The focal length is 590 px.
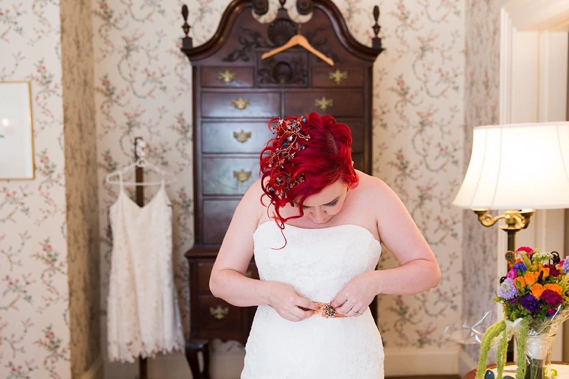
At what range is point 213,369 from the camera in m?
3.99

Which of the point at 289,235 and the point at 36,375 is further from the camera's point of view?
the point at 36,375

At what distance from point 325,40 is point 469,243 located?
161 cm

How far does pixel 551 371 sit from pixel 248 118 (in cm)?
209

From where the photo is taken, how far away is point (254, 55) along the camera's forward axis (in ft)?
11.4

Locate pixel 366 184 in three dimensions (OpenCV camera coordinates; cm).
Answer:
(25, -2, 182)

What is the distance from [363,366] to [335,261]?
33 cm

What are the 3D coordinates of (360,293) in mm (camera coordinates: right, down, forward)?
(211, 289, 1652)

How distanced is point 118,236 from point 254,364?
6.33ft

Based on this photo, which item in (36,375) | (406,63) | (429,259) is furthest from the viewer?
(406,63)

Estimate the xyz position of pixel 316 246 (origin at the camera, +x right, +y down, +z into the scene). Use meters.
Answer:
(0.09, 0.17, 1.75)

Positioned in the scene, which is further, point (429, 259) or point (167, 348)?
point (167, 348)

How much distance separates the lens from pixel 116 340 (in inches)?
136

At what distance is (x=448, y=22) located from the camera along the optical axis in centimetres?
392

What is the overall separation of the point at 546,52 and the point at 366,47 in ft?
3.15

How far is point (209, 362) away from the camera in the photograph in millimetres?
3971

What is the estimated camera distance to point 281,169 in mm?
1581

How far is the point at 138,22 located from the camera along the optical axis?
385 centimetres

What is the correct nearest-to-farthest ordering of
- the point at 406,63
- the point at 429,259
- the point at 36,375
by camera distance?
the point at 429,259 → the point at 36,375 → the point at 406,63

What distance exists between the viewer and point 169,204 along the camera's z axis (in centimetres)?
358

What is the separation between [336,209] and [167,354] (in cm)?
268

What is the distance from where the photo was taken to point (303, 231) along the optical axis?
1781 mm

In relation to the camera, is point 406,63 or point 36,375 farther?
point 406,63
